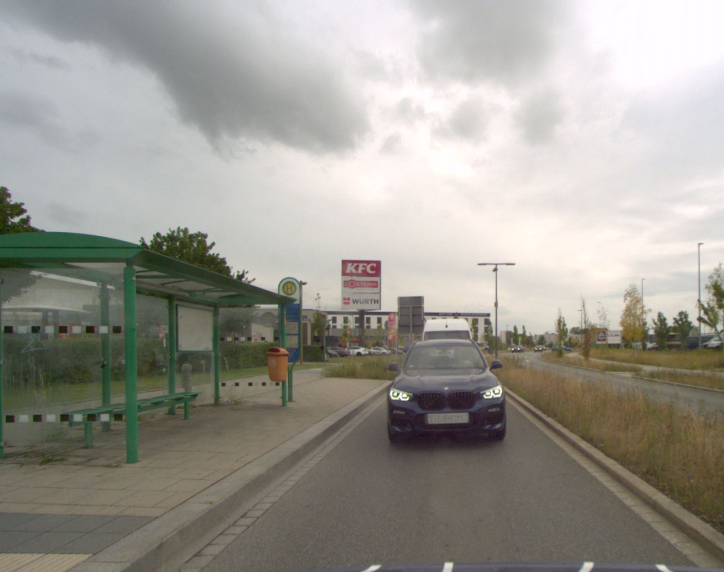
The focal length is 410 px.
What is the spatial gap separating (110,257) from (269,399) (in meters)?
7.20

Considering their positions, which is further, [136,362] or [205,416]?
[136,362]

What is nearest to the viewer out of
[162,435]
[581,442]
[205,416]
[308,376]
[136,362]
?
[581,442]

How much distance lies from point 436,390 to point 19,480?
15.6ft

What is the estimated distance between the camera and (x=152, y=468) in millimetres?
5392

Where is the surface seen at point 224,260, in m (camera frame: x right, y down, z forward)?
(-6.08, -0.98, 21.72)

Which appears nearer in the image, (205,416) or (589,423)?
(589,423)

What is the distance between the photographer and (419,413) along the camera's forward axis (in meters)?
5.74

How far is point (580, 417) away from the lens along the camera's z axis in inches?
271

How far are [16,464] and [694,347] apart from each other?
52.0 m

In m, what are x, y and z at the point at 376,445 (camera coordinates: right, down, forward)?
(0.27, 2.69, 6.80)

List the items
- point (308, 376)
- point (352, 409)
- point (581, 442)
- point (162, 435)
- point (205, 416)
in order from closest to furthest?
point (581, 442)
point (162, 435)
point (205, 416)
point (352, 409)
point (308, 376)

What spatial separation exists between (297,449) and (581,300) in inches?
1147

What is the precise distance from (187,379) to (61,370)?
736 centimetres

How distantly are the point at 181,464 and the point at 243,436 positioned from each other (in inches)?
60.9

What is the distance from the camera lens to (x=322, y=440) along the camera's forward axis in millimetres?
6845

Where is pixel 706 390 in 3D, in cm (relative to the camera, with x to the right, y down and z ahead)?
(1213, 350, 1206)

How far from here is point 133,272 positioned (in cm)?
526

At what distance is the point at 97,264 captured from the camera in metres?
5.23

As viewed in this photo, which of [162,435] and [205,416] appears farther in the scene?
[205,416]

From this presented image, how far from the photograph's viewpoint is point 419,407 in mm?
5707

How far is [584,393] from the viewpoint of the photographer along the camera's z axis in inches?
363

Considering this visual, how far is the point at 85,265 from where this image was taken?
526cm
